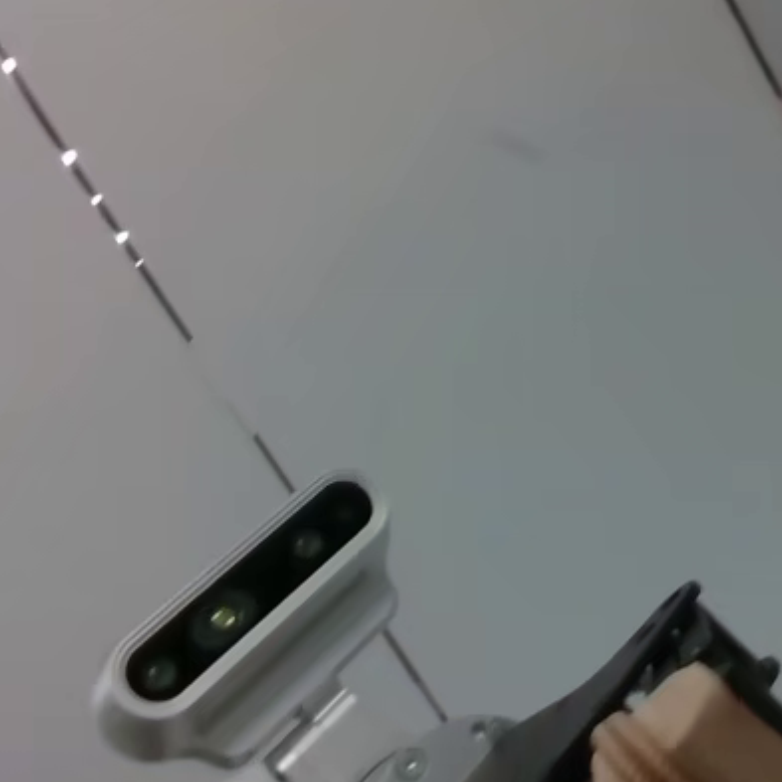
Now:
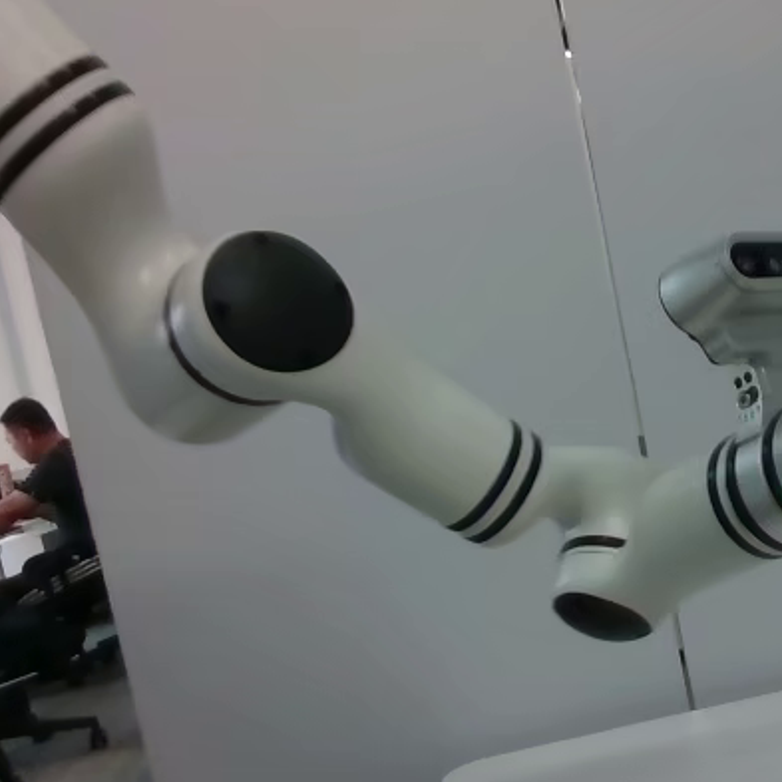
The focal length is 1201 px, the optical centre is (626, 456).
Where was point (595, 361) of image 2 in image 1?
hidden
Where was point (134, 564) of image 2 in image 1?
out of view
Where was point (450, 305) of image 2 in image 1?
[106, 581]
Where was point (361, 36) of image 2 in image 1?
out of view
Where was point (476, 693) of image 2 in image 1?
out of view
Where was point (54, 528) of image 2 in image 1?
out of view
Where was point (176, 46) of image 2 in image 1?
out of view
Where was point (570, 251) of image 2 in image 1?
[222, 467]
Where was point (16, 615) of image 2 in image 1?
out of view
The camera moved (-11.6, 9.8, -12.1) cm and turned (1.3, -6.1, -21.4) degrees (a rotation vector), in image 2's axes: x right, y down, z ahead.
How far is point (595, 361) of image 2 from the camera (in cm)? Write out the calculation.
Same point in image 1: hidden, so can't triangulate
Depth by eye: about 89.8 cm
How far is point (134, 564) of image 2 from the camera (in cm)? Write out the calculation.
Same point in image 1: out of view, so can't triangulate
Depth by eye: about 90.6 cm
